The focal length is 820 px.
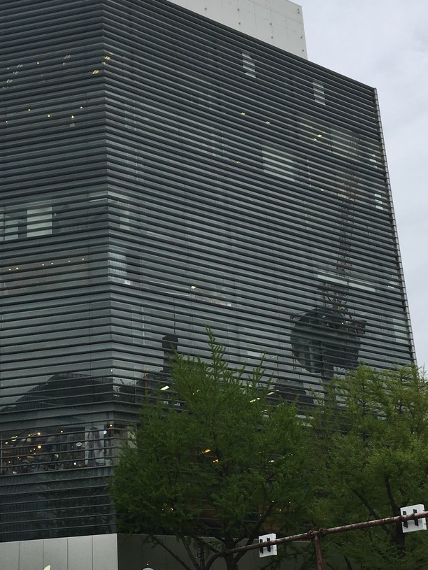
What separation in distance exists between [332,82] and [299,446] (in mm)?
33577

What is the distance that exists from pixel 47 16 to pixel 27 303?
60.4 feet

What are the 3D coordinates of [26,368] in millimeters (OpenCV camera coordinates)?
(-9628, 4266, 41355)

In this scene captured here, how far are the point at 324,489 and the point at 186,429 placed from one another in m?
7.71

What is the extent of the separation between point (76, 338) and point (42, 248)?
5.67 metres

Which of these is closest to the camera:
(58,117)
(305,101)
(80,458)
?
(80,458)

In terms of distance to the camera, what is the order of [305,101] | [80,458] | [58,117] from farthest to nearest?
[305,101]
[58,117]
[80,458]

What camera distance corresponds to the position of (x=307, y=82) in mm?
59111

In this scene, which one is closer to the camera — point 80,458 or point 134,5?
point 80,458

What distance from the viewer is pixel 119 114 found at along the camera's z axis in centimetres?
4695

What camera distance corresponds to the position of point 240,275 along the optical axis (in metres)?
47.8

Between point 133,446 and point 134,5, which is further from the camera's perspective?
point 134,5

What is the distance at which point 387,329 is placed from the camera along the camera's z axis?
178 feet

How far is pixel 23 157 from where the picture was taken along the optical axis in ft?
152

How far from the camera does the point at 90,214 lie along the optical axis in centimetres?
4380

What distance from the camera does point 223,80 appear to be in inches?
2108

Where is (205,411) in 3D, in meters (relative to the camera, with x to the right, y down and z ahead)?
(-0.38, 5.60, 35.86)

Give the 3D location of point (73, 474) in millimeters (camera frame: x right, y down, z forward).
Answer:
(-6837, 9245, 38972)

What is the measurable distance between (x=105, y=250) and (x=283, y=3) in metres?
29.8

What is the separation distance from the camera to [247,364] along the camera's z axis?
45.4 m

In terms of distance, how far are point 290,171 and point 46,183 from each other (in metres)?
17.1

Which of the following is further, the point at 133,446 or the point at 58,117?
the point at 58,117

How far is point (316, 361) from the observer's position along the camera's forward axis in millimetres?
48871
